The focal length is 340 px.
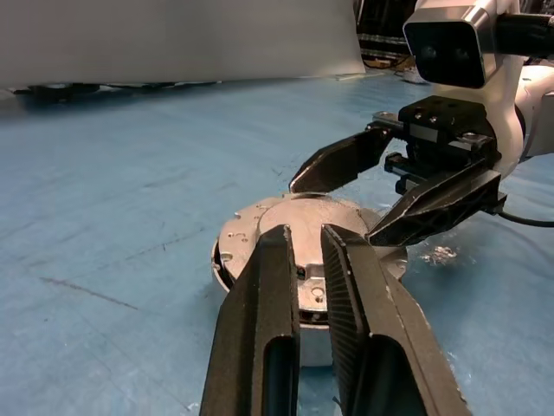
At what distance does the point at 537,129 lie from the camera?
21.5 cm

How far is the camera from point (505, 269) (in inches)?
9.26

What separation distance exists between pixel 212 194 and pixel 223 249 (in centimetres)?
12.7

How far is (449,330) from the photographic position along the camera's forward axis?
181 millimetres

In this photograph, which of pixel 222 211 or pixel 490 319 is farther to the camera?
pixel 222 211

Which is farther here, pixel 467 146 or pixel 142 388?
pixel 467 146

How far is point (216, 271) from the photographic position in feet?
0.516

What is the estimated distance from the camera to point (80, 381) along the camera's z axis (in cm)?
13.6

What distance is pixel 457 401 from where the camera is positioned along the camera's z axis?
5.3cm

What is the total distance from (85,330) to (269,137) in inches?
12.80

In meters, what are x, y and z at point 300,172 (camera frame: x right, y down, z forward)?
(0.012, -0.021, 0.190)

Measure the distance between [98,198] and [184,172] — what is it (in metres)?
0.080

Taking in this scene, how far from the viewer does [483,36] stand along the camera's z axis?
0.494 feet

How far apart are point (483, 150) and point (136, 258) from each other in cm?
19.9

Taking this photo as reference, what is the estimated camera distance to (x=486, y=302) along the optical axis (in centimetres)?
20.4

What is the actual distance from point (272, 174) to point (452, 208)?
0.200 metres

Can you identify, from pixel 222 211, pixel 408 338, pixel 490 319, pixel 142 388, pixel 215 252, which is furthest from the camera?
pixel 222 211

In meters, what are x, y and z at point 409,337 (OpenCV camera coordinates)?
(0.024, 0.023, 0.062)

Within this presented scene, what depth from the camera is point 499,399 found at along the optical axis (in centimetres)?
14.9

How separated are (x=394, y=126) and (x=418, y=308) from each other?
0.158 m

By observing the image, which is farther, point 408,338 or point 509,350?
point 509,350

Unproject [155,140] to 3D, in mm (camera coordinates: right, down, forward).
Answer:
(-138, -79, 383)

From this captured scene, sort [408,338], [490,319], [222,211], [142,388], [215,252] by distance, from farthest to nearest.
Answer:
[222,211]
[490,319]
[215,252]
[142,388]
[408,338]
